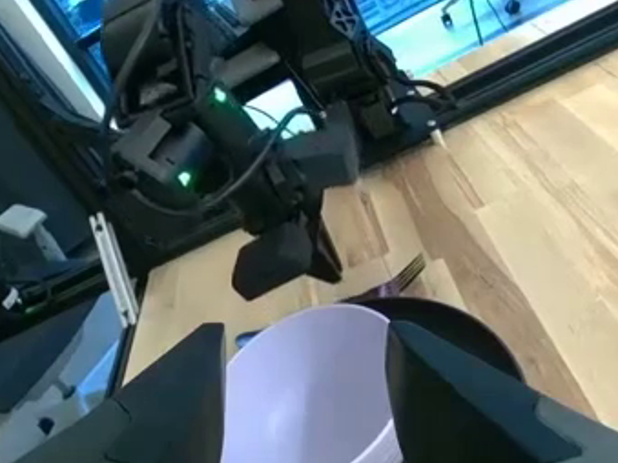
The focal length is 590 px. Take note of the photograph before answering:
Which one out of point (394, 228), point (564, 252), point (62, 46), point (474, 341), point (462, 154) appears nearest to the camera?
point (474, 341)

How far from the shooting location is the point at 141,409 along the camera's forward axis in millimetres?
68

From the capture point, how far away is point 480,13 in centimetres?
330.7

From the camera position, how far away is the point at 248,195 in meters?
0.431

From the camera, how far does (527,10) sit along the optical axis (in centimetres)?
306.5

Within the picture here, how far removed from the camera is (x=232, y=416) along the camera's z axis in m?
0.408

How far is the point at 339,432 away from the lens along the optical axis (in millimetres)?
416

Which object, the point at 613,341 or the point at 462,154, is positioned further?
the point at 462,154

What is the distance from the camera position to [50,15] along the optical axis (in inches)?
138.15

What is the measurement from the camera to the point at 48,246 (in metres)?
1.767

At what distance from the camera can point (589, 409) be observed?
1.242 feet

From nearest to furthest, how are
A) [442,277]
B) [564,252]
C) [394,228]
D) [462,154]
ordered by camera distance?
1. [564,252]
2. [442,277]
3. [394,228]
4. [462,154]

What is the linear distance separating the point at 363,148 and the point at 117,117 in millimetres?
396

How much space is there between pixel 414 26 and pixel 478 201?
10.640 feet

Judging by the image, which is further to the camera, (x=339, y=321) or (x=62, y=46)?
(x=62, y=46)

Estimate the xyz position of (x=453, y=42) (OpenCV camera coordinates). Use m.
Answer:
(0.738, -0.980, 3.162)

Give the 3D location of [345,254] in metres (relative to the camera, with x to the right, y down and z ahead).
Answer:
(0.036, 0.024, 0.625)

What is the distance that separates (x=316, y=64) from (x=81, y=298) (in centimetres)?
47.5

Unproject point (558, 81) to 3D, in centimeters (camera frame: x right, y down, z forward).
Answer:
(28.2, -17.1, 70.2)

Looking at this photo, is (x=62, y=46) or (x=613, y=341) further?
(x=62, y=46)

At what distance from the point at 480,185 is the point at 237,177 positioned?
0.300 metres

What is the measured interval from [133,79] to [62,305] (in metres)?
0.544

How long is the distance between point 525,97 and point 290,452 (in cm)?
50.0
